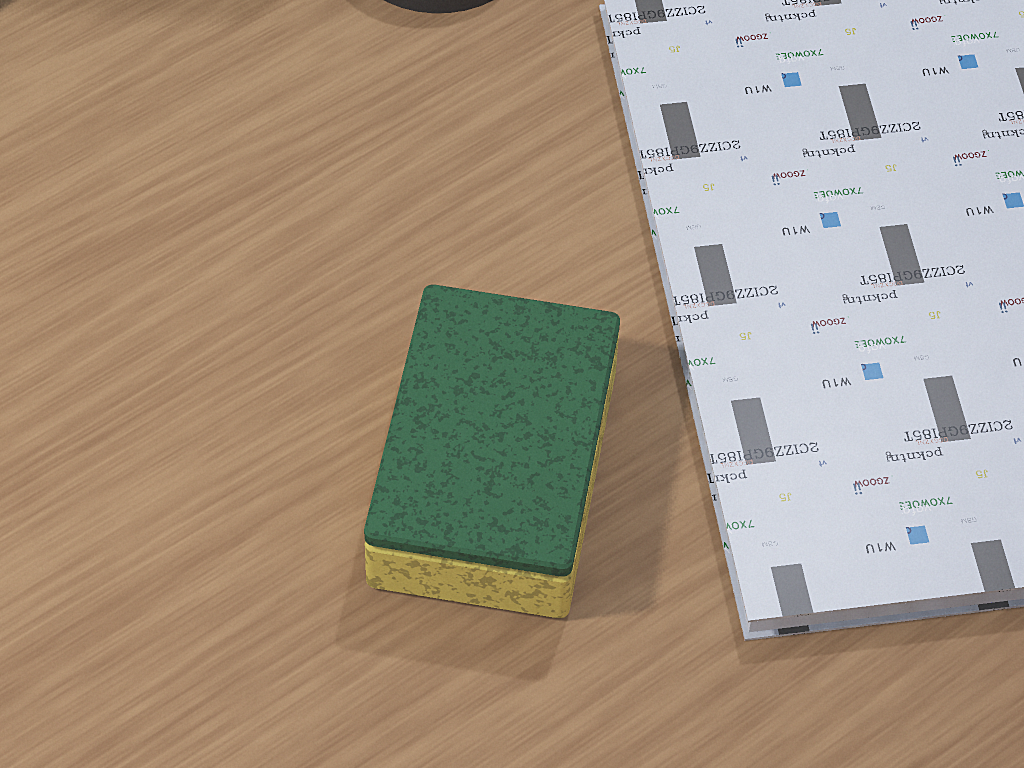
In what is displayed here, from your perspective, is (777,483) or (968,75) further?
(968,75)

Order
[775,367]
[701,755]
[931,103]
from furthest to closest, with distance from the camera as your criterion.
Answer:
1. [931,103]
2. [775,367]
3. [701,755]

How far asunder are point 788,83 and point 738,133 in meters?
0.027

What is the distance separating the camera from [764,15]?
0.931m

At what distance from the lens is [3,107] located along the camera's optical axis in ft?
3.006

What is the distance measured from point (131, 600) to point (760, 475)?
0.184 m

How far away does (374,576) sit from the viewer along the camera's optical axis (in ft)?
2.646

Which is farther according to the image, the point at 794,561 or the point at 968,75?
the point at 968,75

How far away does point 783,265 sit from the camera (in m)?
0.870

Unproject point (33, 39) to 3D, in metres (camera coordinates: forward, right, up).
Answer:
(0.934, -0.156, 0.113)

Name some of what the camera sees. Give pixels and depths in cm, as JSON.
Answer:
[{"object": "sponge", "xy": [492, 451], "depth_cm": 80.7}]

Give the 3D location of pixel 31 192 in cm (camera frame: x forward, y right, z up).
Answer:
(89.6, -15.1, 6.0)

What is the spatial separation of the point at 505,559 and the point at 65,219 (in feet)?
0.651

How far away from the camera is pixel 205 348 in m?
0.862

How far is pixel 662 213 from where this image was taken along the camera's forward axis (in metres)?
0.881

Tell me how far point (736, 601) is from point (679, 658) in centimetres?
2.5

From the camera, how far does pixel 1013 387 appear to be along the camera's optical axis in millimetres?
845

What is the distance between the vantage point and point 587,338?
32.70 inches
